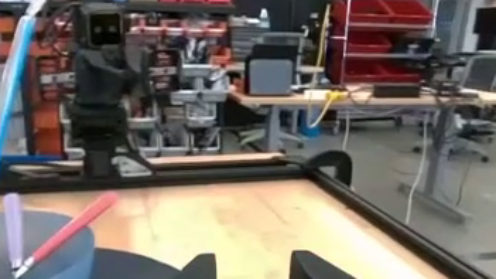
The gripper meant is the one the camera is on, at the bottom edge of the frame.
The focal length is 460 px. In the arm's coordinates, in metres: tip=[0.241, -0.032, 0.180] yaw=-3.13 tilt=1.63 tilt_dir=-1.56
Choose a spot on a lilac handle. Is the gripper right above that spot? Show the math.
Lilac handle: at (12, 200)
Spot straight below the gripper: below the image
Offset right in the image ≈ -0.209 m
Offset up in the image ≈ 0.339 m
Image right, in the arm's axes = (cos(yaw), sin(yaw)) = (cos(-3.13), sin(-3.13)) = (-1.000, -0.012)
Image up, in the arm's axes = (-sin(yaw), cos(yaw)) = (0.012, -1.000)
Move = offset right × image right + offset up × image up = -0.209 × (-1.000, -0.012) + 0.339 × (0.012, -1.000) = (0.213, -0.336) m
Target = tip + move = (0.241, -0.032) + (0.213, -0.336) = (0.454, -0.368) m
Distance to move = √(0.213² + (-0.336)²) = 0.398 m
Lined up (within 0.02 m)? 0.398 ≥ 0.02, so no
